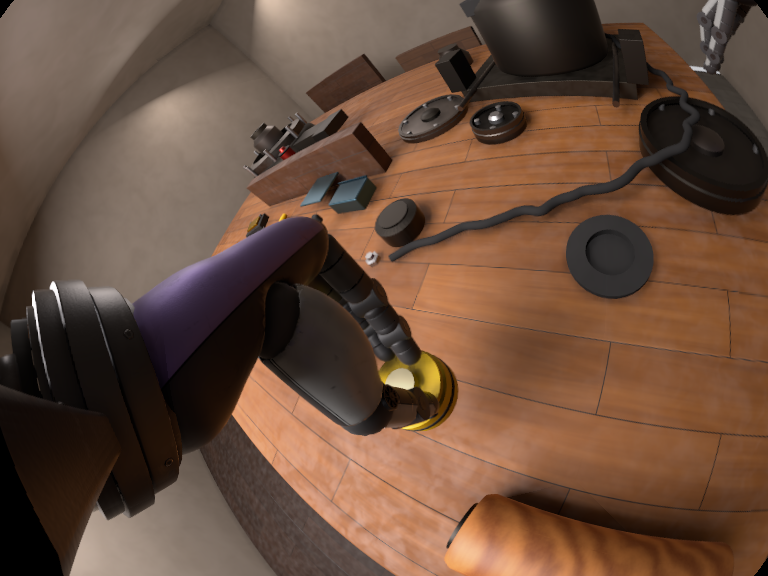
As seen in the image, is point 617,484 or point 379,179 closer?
point 617,484

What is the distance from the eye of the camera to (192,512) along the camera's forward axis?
1.256 m

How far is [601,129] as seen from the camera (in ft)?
1.406

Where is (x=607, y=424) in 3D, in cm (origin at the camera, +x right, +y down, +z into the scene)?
(28.1, 17.1, 24.7)

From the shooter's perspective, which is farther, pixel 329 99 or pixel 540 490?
pixel 329 99

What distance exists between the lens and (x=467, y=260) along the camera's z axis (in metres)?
0.501

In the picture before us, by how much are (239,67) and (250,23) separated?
0.694m

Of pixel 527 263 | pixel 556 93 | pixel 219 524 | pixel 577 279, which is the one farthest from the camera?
pixel 219 524

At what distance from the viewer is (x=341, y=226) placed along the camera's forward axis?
2.693ft

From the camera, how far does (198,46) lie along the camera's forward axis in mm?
2198

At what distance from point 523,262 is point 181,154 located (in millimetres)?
3705

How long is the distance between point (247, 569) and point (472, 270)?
214.3 centimetres

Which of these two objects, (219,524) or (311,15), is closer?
(219,524)

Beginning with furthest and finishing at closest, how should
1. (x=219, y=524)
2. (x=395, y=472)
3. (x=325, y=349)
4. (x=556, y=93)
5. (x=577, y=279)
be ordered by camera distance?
(x=219, y=524) > (x=556, y=93) > (x=395, y=472) > (x=577, y=279) > (x=325, y=349)

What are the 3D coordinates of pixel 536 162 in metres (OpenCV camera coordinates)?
(0.326, -0.269, 0.503)

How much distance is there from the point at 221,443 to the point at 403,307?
2.528 m

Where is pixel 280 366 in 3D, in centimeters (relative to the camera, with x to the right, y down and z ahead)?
(-4.9, 3.7, 12.4)

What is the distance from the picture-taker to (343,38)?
2.306 meters

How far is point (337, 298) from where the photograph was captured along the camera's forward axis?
27.7cm

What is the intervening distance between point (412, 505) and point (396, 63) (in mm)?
3567

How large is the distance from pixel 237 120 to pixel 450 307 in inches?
154.23

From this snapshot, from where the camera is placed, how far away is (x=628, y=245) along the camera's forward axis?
1.057 ft

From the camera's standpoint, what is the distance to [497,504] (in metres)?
0.226
